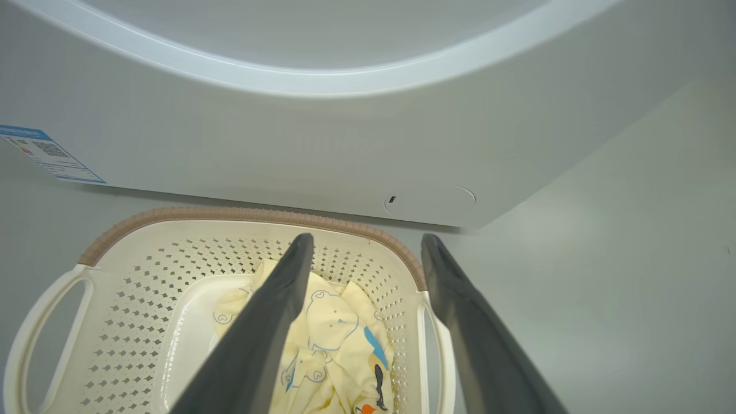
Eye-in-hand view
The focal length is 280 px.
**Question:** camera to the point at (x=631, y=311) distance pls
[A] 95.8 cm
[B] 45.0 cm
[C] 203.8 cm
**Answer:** [B] 45.0 cm

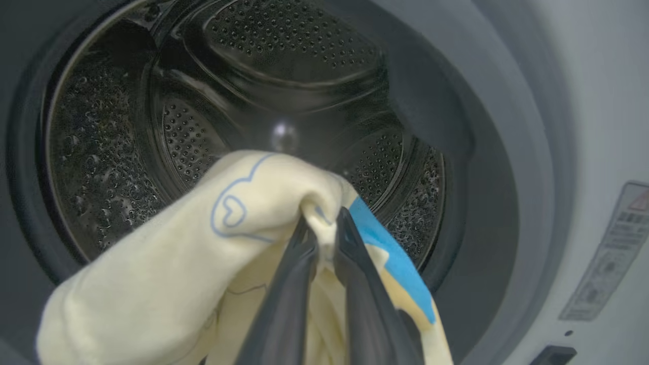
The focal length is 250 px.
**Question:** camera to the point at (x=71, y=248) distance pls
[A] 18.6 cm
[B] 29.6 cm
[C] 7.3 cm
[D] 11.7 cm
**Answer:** [A] 18.6 cm

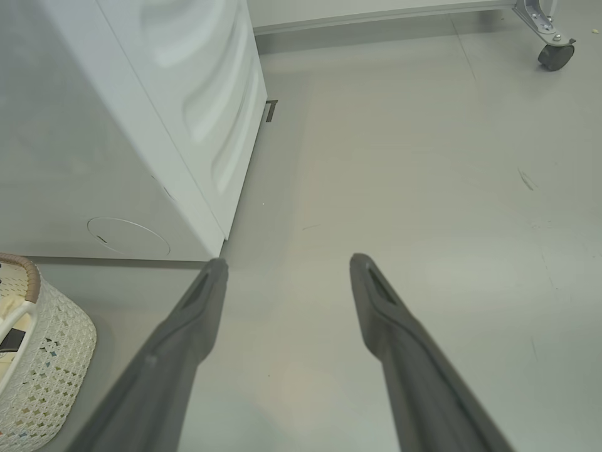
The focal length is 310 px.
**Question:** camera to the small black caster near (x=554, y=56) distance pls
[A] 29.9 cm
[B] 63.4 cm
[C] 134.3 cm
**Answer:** [B] 63.4 cm

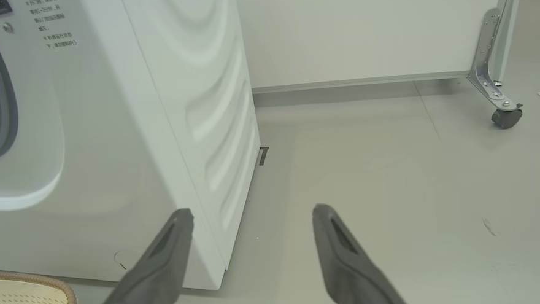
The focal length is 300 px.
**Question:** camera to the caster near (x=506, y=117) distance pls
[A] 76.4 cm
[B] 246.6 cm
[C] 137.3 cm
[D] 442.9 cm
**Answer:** [A] 76.4 cm

